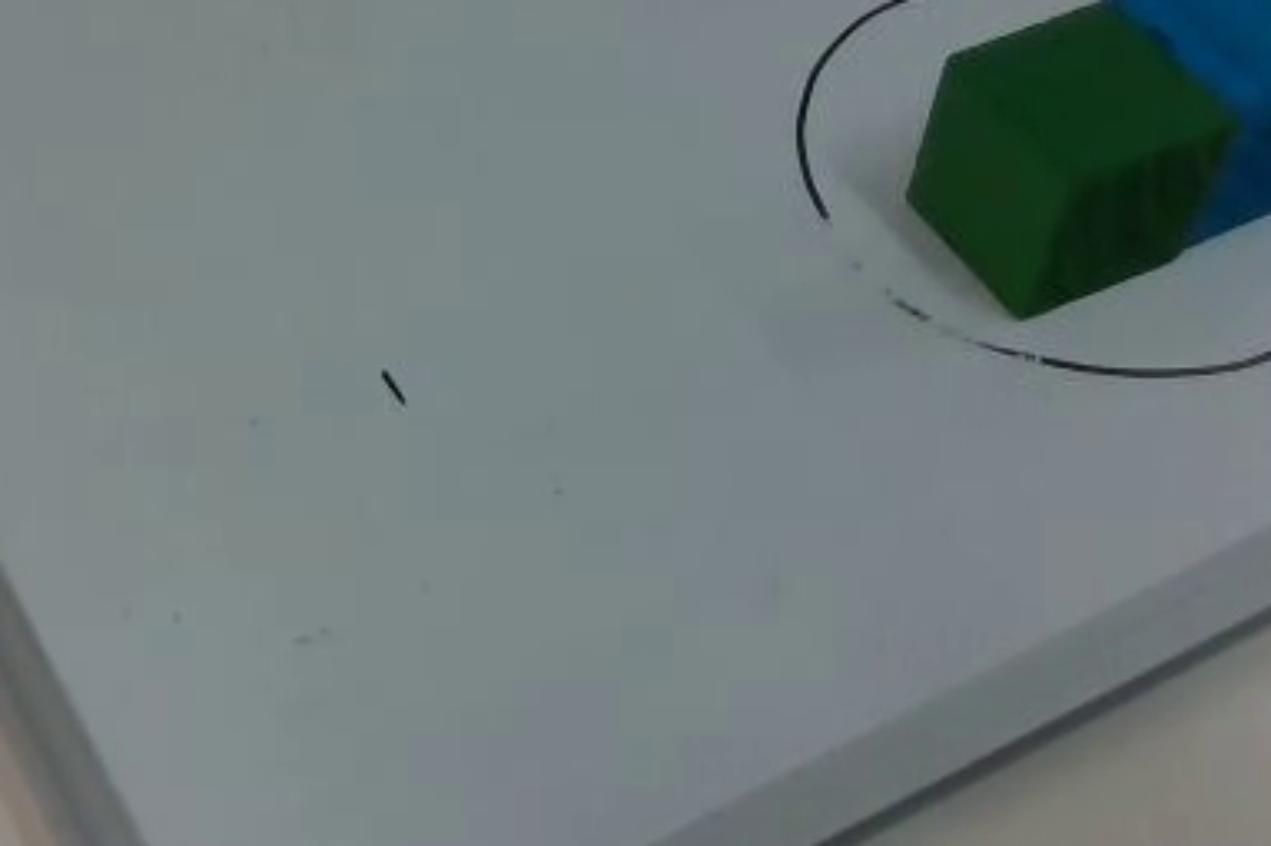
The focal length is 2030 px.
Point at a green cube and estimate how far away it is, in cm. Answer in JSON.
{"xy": [1073, 147], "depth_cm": 48.2}
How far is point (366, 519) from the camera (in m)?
0.48
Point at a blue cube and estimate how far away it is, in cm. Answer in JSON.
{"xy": [1242, 18], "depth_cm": 50.7}
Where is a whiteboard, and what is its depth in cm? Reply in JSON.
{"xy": [482, 512], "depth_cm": 48.3}
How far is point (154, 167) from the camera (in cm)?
56.7
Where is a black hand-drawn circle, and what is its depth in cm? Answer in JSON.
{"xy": [1007, 350], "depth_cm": 50.9}
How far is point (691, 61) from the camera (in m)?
0.59
